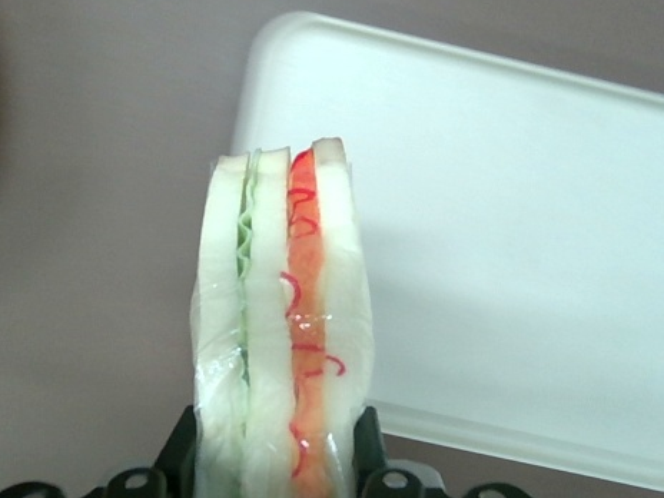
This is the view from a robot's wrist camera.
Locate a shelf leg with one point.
I can't spot any shelf leg.
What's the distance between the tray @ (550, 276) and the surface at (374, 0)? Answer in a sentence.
They're about 21.8 centimetres apart.
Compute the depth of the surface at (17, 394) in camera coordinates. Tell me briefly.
Roughly 39.8 centimetres from the viewpoint.
